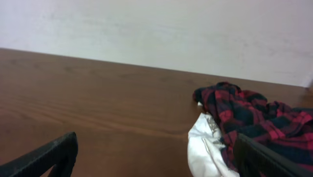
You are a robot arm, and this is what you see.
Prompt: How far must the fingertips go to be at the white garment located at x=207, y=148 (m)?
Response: 0.220 m

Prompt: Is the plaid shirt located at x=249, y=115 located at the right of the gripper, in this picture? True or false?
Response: true

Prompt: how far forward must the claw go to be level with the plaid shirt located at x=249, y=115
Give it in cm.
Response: 17.4 cm

